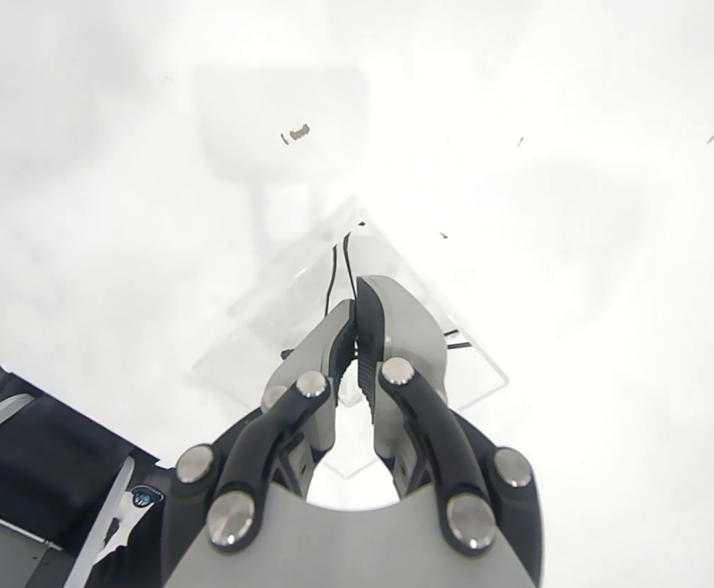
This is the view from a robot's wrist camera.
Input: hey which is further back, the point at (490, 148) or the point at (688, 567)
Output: The point at (688, 567) is further away.
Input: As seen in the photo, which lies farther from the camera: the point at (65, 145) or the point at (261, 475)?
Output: The point at (65, 145), I'd say.
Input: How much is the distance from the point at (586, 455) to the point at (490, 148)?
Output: approx 0.206 m
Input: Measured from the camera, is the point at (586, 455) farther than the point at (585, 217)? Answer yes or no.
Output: yes
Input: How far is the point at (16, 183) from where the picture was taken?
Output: That's 0.136 m.
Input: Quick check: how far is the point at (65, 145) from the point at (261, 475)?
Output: Roughly 0.155 m.
